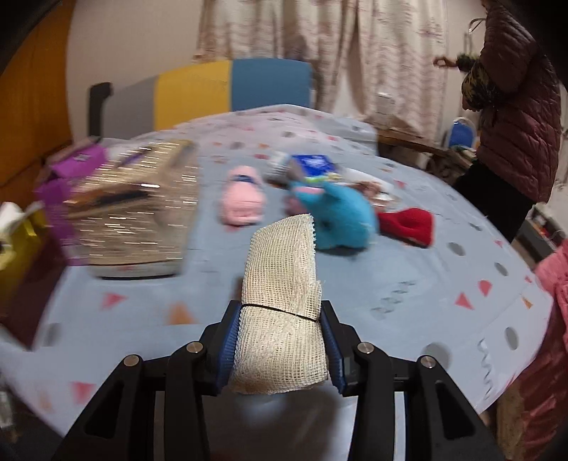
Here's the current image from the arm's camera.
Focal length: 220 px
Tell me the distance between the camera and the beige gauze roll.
Approx. 10.5 cm.
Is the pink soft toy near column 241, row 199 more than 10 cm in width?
No.
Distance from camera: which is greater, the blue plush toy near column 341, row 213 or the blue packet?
The blue packet.
